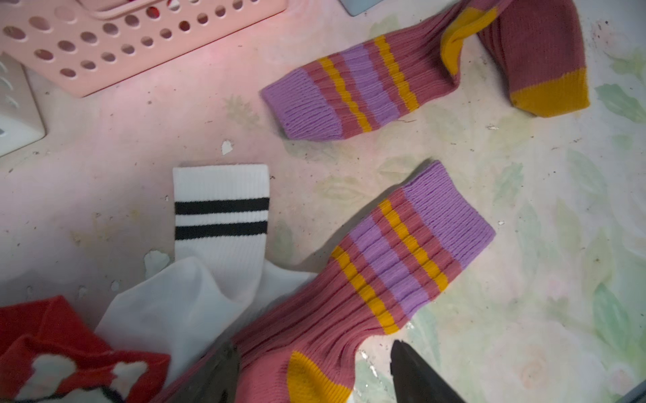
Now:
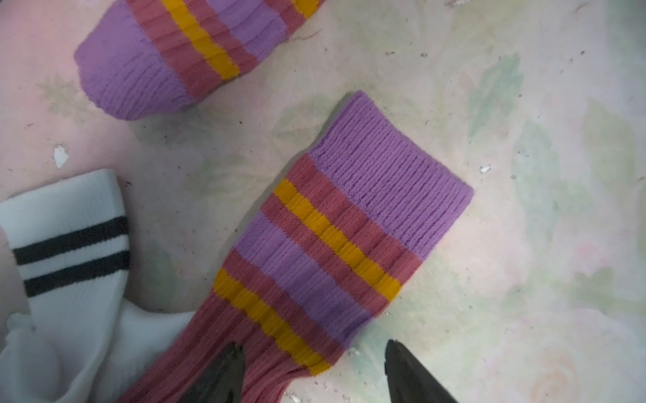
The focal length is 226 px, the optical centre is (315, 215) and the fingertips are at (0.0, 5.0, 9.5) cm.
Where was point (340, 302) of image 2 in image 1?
[411, 286]
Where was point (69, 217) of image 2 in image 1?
[229, 189]
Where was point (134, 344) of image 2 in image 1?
[272, 284]
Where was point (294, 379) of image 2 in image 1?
[371, 335]
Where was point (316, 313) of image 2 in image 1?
[395, 290]
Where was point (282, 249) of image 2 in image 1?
[378, 243]
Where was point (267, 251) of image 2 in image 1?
[368, 242]
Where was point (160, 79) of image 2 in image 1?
[330, 123]
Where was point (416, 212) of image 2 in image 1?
[463, 238]
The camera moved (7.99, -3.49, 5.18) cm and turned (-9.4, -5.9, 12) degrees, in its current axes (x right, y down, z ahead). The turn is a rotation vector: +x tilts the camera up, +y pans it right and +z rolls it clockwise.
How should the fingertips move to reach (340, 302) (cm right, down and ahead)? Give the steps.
In image 1: (411, 286)
Lens distortion: small
With the camera's turn undone = (411, 286) rotated by (9.4, 5.9, -12) degrees = (446, 226)
Disparity in x = 446 - 340 = 106 px
Pixels from centre = 446 - 315 = 131 px
Depth = (focal length * move right - pixels from centre * move ahead) / disparity = (226 * 7.99 - 131 * 5.18) / 106 = (1805.74 - 678.58) / 106 = 1127.16 / 106 = 10.6 cm
Right of the camera: about 1.2 cm
Down from the camera: about 3.9 cm
Offset = (right, down, depth) - fingertips = (1.2, 3.9, 10.6) - (0.0, 5.0, 9.5) = (1.2, -1.1, 1.1) cm
Between the fingers? no
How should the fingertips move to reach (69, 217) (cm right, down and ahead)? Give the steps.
In image 1: (229, 189)
Lens distortion: small
With the camera's turn undone = (229, 189) rotated by (9.4, 5.9, -12) degrees = (245, 168)
Disparity in x = 245 - 69 = 176 px
Pixels from centre = 245 - 315 = -70 px
Depth = (focal length * move right - pixels from centre * move ahead) / disparity = (226 * 7.99 - (-70) * 5.18) / 176 = (1805.74 - (-362.6)) / 176 = 2168.34 / 176 = 12.3 cm
Right of the camera = (x - centre x) * depth / focal length = (69 - 315) * 12.3 / 226 = -13.4 cm
Down from the camera = (y - centre y) * depth / focal length = (217 - 215) * 12.3 / 226 = 0.1 cm
Offset = (right, down, depth) - fingertips = (-13.4, 0.1, 12.3) - (0.0, 5.0, 9.5) = (-13.4, -4.9, 2.8) cm
Between the fingers? no
